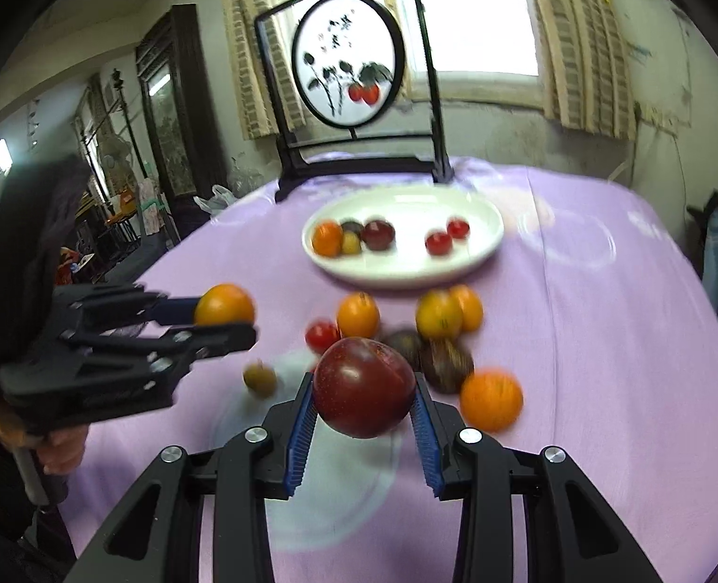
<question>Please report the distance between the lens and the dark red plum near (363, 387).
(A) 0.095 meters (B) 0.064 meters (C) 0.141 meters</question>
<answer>A</answer>
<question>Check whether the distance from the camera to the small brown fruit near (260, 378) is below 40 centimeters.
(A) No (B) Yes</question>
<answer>B</answer>
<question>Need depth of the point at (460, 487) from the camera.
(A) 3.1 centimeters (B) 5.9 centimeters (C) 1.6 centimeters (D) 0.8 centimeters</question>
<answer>B</answer>
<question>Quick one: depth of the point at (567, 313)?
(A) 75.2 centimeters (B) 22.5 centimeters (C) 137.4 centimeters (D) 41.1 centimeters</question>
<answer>B</answer>
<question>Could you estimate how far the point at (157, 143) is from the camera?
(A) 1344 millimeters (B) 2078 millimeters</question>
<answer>A</answer>
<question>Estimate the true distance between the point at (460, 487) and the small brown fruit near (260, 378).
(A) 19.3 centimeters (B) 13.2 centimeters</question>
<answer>A</answer>
